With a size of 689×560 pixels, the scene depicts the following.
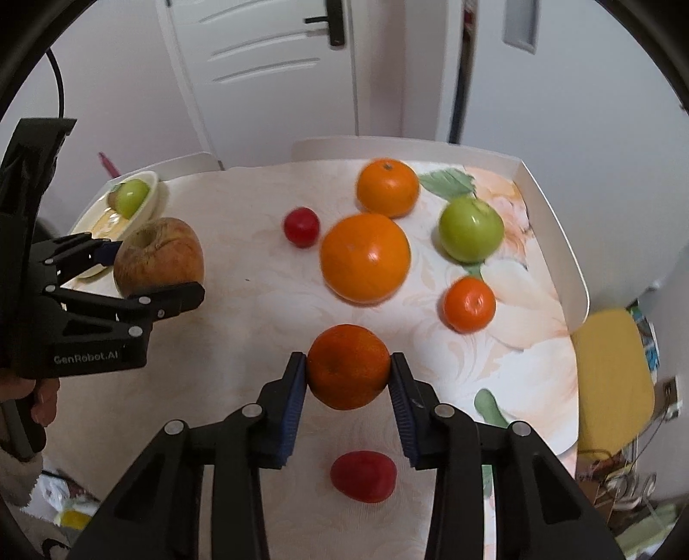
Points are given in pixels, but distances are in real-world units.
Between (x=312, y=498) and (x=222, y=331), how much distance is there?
133mm

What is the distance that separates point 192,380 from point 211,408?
27 mm

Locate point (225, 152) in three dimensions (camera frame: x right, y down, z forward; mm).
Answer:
(-630, -747, 1149)

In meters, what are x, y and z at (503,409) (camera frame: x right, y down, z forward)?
(0.103, 0.075, 0.138)

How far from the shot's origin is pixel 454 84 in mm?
226

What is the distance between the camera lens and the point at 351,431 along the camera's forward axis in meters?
0.142

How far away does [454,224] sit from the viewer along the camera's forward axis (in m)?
0.176

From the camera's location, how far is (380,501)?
104mm

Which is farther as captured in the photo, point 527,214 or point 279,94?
point 279,94

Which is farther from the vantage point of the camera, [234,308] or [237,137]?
[237,137]

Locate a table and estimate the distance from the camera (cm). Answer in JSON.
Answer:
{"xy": [241, 310], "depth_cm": 19.0}

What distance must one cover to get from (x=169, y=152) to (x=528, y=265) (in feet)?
4.386

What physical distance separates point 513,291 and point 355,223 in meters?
0.136

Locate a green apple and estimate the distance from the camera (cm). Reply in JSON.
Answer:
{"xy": [470, 229], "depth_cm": 16.8}

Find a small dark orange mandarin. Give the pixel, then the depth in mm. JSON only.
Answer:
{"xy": [349, 366], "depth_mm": 106}

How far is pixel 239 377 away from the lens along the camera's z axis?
163 mm

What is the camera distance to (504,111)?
23.6 centimetres

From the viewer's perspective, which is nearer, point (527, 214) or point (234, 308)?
point (234, 308)

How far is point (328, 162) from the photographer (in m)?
0.278

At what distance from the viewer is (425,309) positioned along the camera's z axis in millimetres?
182
